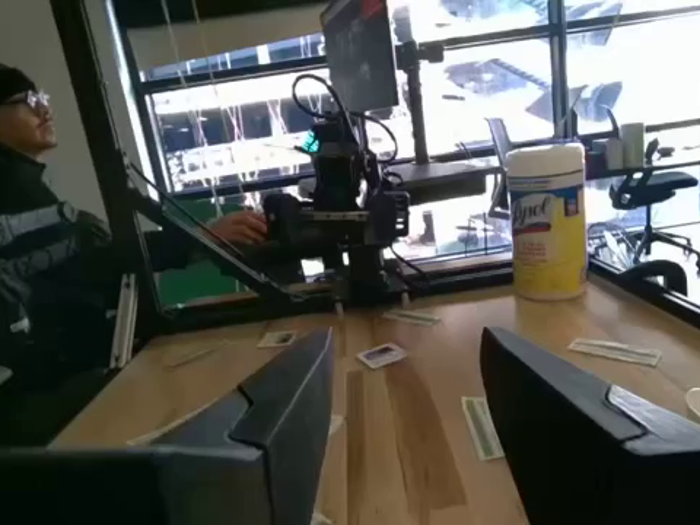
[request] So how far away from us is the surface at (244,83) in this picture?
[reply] It's roughly 339.6 centimeters from the lens.
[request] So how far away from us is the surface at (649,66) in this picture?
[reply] It's roughly 333.1 centimeters from the lens.
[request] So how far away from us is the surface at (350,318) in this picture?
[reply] It's roughly 72.3 centimeters from the lens.
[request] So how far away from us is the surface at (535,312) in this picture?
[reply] It's roughly 63.2 centimeters from the lens.
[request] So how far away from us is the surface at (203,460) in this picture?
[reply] It's roughly 4.1 centimeters from the lens.
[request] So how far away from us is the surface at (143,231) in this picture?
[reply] It's roughly 77.2 centimeters from the lens.
